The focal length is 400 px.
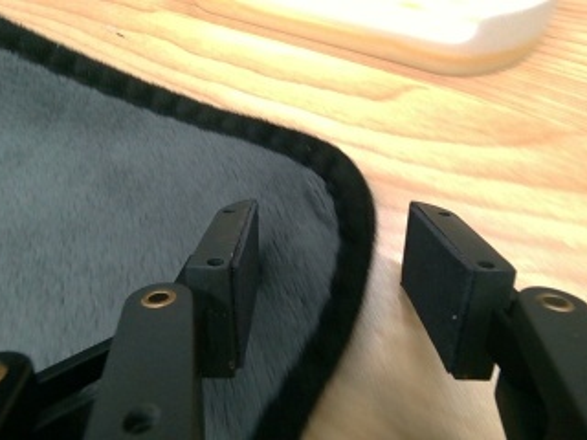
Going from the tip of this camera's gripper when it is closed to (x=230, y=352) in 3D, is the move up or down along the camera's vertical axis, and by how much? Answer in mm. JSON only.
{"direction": "down", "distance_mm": 18}

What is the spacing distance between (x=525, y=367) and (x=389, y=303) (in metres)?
0.05

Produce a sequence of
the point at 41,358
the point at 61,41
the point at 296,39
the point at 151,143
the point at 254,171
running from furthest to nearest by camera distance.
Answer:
1. the point at 61,41
2. the point at 296,39
3. the point at 151,143
4. the point at 254,171
5. the point at 41,358

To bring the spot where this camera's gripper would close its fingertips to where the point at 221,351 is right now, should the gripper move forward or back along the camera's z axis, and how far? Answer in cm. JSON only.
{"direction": "back", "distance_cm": 3.9}

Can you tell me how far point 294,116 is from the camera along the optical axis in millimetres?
149

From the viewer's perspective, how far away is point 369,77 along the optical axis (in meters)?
0.15

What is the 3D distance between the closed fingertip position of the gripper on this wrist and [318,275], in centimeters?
1.1

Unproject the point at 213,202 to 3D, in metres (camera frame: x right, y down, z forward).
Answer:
(-0.024, -0.005, 0.121)

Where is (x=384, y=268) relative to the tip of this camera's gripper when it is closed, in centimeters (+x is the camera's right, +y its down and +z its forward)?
(1.5, 0.8, 0.3)

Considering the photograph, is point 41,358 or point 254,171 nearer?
point 41,358

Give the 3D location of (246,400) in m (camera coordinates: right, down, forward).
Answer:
(-0.012, 0.046, 0.101)

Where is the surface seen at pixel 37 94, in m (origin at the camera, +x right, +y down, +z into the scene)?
(-0.104, -0.051, 0.163)

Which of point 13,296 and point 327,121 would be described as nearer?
point 13,296

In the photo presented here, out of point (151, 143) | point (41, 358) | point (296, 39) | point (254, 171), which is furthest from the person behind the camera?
point (296, 39)

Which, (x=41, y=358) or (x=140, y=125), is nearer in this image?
(x=41, y=358)

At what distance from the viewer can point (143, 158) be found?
14.7cm

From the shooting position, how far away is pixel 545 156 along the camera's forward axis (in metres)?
0.13

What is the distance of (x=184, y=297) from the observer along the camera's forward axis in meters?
0.07

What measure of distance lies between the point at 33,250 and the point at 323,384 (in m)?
0.10

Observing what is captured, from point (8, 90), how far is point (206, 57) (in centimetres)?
8.1

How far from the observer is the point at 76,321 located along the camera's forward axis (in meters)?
0.10

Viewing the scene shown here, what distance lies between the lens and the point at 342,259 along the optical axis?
11.7 centimetres

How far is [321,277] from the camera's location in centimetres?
11.5

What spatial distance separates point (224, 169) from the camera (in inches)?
5.24

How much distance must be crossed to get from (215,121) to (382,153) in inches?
2.48

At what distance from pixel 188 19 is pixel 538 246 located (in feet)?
0.58

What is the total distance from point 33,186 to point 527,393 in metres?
0.16
